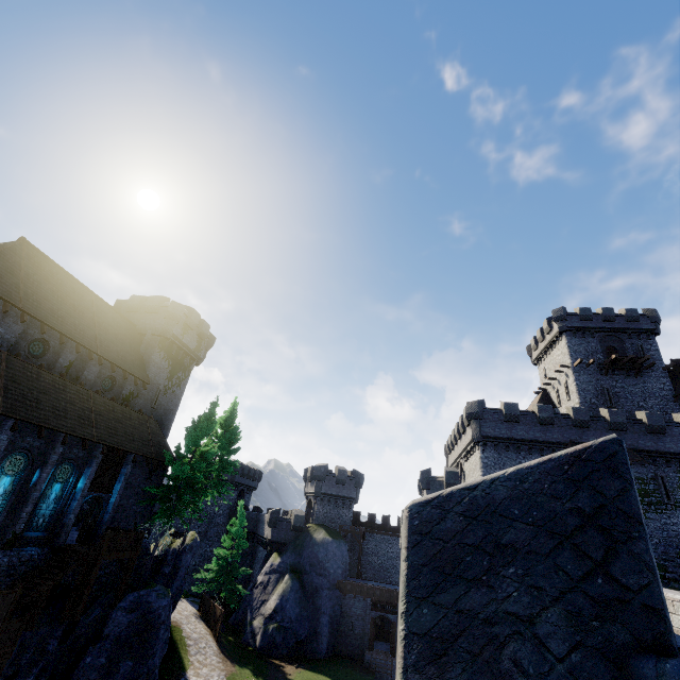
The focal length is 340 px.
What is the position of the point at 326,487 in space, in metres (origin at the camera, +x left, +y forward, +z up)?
(1.69, 43.28, -18.73)

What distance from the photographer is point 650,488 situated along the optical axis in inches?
1140

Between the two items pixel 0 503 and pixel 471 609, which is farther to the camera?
pixel 0 503

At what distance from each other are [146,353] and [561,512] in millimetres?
35458

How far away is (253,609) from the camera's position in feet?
113

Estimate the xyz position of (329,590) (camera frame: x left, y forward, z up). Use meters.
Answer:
(1.04, 35.00, -25.76)

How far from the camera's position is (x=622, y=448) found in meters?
1.94

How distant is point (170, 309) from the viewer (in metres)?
32.7

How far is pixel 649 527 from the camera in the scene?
90.8 ft

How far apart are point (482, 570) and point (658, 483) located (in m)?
39.5

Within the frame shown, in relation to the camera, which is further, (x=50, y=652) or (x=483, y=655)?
(x=50, y=652)

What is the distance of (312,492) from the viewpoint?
144 feet

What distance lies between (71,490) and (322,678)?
79.9 feet

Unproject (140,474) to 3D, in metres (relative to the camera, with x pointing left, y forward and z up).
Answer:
(15.36, 26.22, -10.36)

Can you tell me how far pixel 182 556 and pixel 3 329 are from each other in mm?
20842

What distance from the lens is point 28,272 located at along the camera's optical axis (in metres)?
21.9

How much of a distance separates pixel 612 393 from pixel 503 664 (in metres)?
47.4

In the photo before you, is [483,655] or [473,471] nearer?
[483,655]

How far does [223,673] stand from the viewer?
25.4 m

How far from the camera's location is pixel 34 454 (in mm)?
18469

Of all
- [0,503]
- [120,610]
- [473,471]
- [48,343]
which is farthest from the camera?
[473,471]

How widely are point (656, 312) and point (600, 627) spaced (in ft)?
178

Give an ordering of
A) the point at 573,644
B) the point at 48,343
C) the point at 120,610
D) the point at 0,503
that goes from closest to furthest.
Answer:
the point at 573,644, the point at 0,503, the point at 120,610, the point at 48,343
